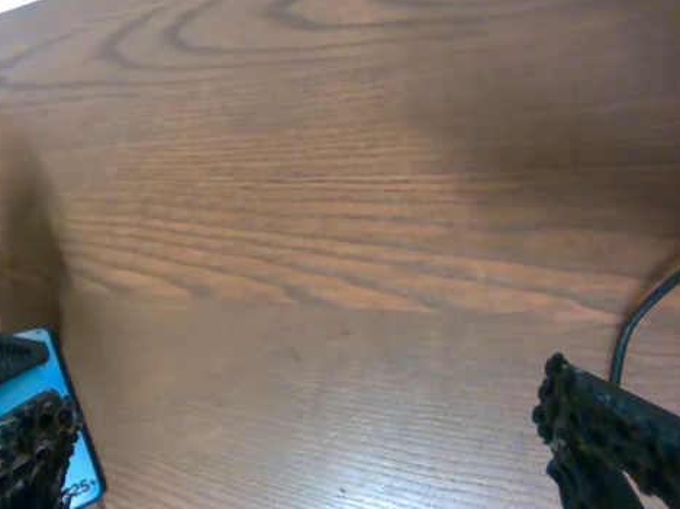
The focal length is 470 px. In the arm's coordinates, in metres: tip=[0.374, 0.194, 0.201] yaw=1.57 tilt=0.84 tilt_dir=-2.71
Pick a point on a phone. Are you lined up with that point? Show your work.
Phone: at (48, 377)
Where the gripper would land if lowered straight down: (438, 406)
Error right in the image ≈ -0.308 m
Error up in the image ≈ 0.018 m
Image right, in the arm's axes = (cos(yaw), sin(yaw)) = (cos(1.57), sin(1.57)) = (0.001, 1.000)
Image up, in the arm's axes = (-sin(yaw), cos(yaw)) = (-1.000, 0.001)
Move = error right × image right + error up × image up = -0.308 × (0.001, 1.000) + 0.018 × (-1.000, 0.001) = (-0.018, -0.308) m
Goal = tip + move = (0.374, 0.194) + (-0.018, -0.308) = (0.356, -0.114) m
Distance to move = √((-0.018)² + (-0.308)²) = 0.309 m
Lined up (within 0.02 m)? 0.309 ≥ 0.02, so no
